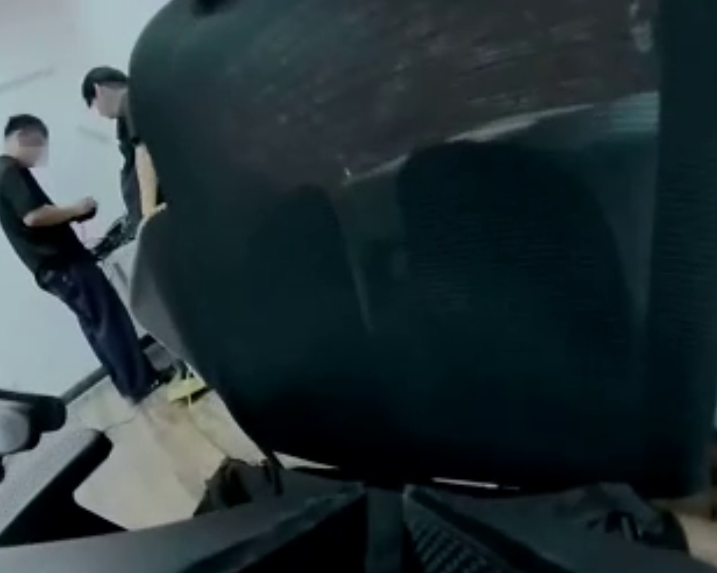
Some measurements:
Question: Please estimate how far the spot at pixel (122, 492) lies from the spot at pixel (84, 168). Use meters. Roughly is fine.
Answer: 2.07m

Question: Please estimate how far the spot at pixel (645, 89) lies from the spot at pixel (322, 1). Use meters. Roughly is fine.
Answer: 0.21m

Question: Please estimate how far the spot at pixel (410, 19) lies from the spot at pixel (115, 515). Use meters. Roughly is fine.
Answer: 1.69m

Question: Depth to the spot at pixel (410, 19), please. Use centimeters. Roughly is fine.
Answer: 19cm

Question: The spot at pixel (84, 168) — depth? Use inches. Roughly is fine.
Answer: 81in

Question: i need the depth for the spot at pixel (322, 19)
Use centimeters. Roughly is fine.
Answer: 21cm

